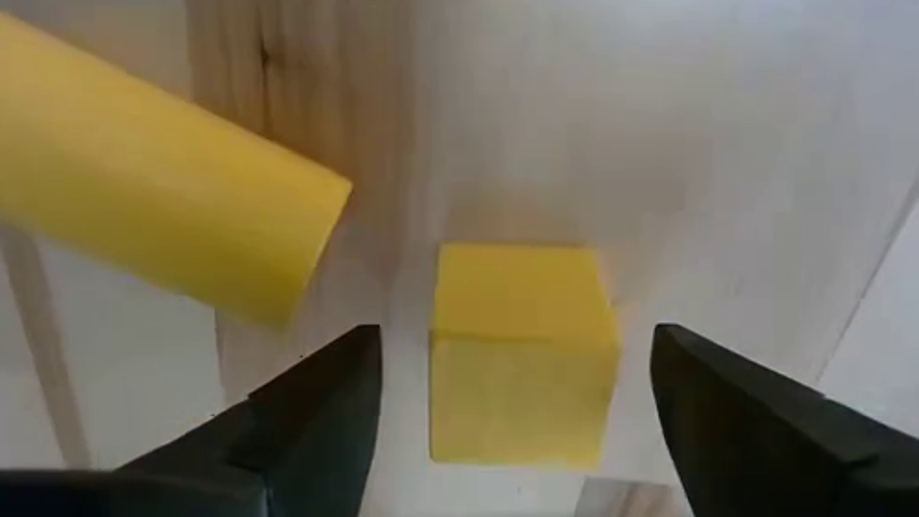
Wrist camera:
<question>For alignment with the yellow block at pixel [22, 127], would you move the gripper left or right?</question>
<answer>left</answer>
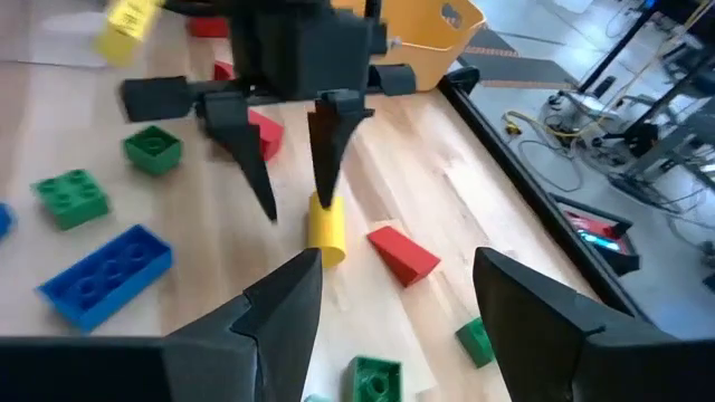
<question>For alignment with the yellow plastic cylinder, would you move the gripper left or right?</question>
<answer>left</answer>
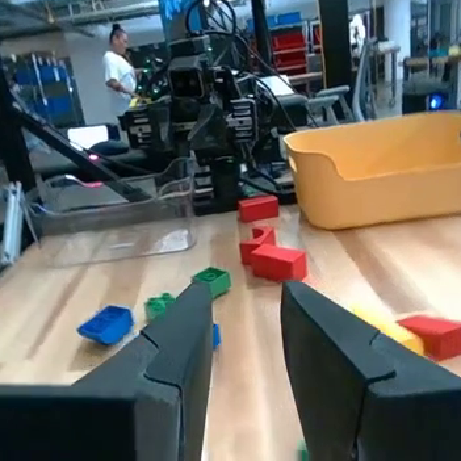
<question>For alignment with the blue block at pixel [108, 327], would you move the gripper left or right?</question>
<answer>left</answer>
